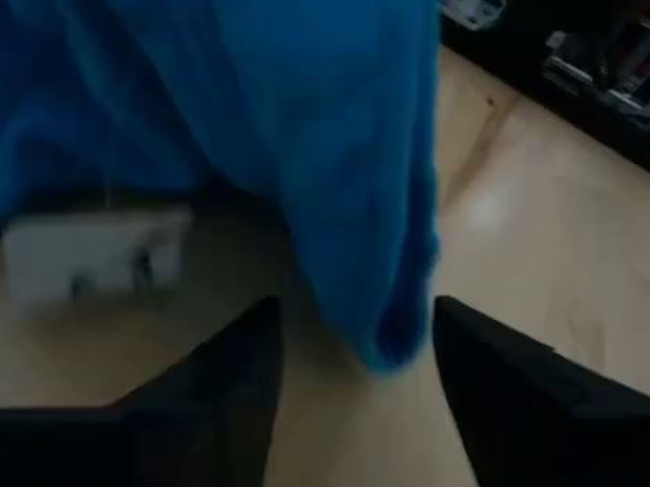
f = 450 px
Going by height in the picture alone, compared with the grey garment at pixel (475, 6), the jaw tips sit lower.
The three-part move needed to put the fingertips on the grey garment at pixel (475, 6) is 4 inches right, 4 inches up and 12 inches forward.
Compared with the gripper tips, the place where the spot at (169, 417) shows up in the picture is lower.
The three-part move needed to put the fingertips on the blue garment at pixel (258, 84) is 1 inch left, 2 inches up and 0 inches back.
